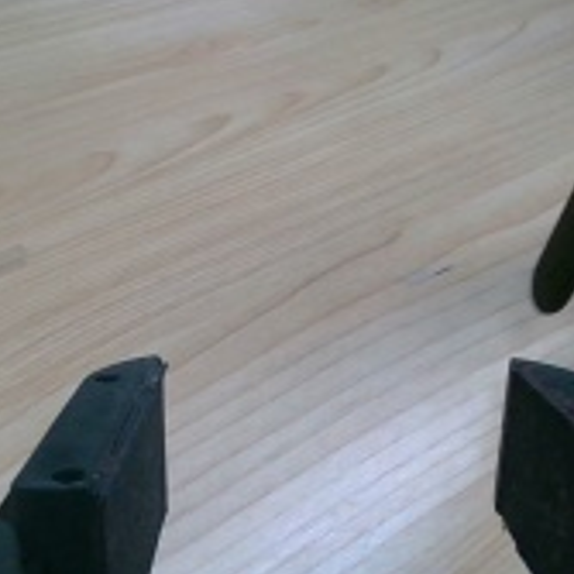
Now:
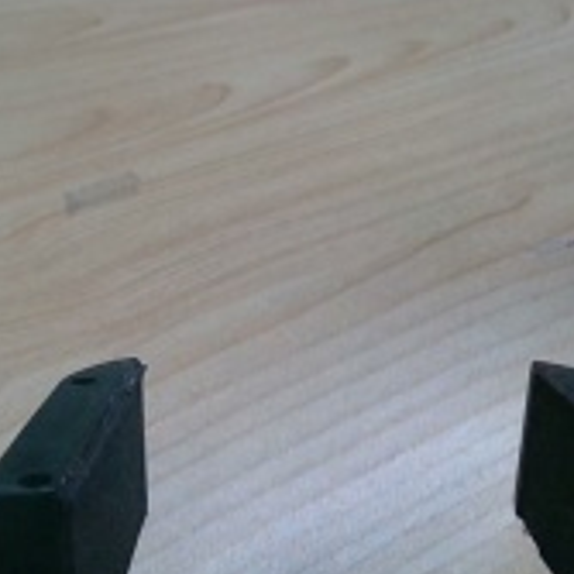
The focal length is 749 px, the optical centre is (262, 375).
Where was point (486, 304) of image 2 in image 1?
[359, 337]
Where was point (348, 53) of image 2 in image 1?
[230, 110]
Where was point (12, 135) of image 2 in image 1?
out of view
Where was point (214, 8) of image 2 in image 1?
[102, 79]
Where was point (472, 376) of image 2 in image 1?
[345, 407]
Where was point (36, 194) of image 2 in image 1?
out of view
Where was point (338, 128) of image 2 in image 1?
[220, 184]
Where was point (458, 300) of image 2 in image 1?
[333, 337]
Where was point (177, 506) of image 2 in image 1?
hidden
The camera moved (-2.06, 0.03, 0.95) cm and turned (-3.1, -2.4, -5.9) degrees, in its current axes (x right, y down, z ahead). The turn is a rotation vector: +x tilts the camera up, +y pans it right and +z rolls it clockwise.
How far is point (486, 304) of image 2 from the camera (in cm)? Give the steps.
Match in image 1: (359, 337)
Lens distortion: small
Without the rotation = (359, 337) rotated by (3.1, 2.4, 5.9) degrees = (397, 308)
Disparity in x = 397 - 486 = -89 px
Pixels from centre = 397 - 262 = 135 px
Depth = (focal length * move right - pixels from centre * move ahead) / disparity = (749 * (-2.06) - 135 * 0.95) / (-89) = (-1542.94 - 128.25) / (-89) = -1671.19 / (-89) = 18.8 cm
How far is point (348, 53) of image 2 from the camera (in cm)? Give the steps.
Match in image 1: (230, 110)
Lens distortion: small
Without the rotation = (230, 110) rotated by (3.1, 2.4, 5.9) degrees = (291, 63)
Disparity in x = 291 - 348 = -57 px
Pixels from centre = 291 - 262 = 29 px
Depth = (focal length * move right - pixels from centre * move ahead) / disparity = (749 * (-2.06) - 29 * 0.95) / (-57) = (-1542.94 - 27.55) / (-57) = -1570.49 / (-57) = 27.6 cm
